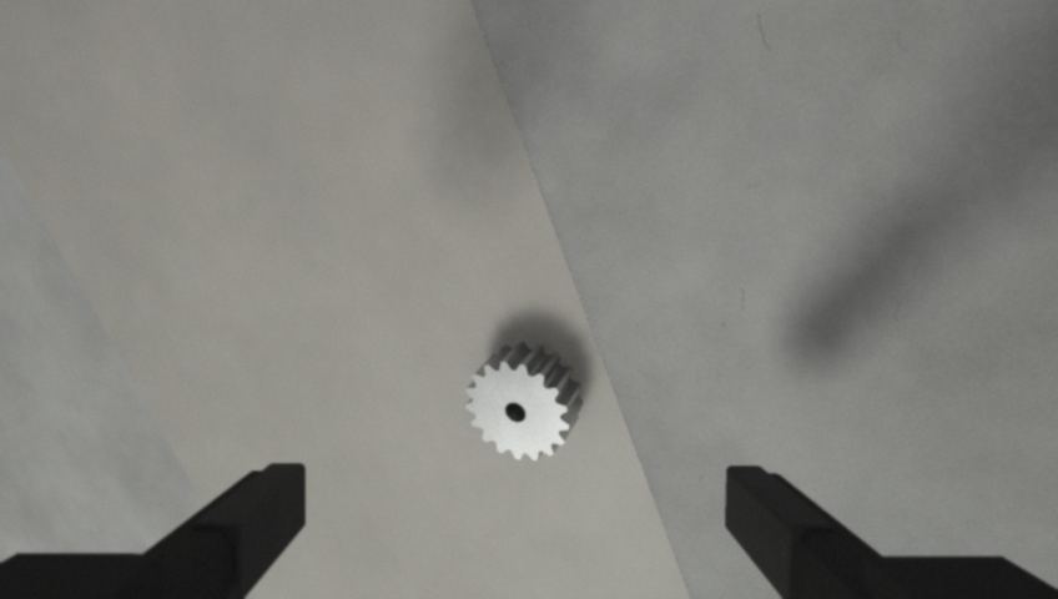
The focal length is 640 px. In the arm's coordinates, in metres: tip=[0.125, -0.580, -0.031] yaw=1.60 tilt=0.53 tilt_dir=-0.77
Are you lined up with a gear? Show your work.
Gear: at (528, 388)
Going straight down, the gripper lands at: (582, 390)
Error right in the picture ~ -0.013 m
Error up in the picture ~ 0.005 m
Picture right, in the arm's axes = (cos(yaw), sin(yaw)) = (cos(1.60), sin(1.60)) = (-0.029, 1.000)
Picture up, in the arm's axes = (-sin(yaw), cos(yaw)) = (-1.000, -0.029)
Move = error right * picture right + error up * picture up = -0.013 * (-0.029, 1.000) + 0.005 * (-1.000, -0.029) = (-0.005, -0.013) m
New position = tip + move = (0.125, -0.580) + (-0.005, -0.013) = (0.120, -0.593) m
Distance to move = sqrt((-0.005)**2 + (-0.013)**2) = 0.014 m
Lined up (within 0.02 m)? 0.014 < 0.02, so yes
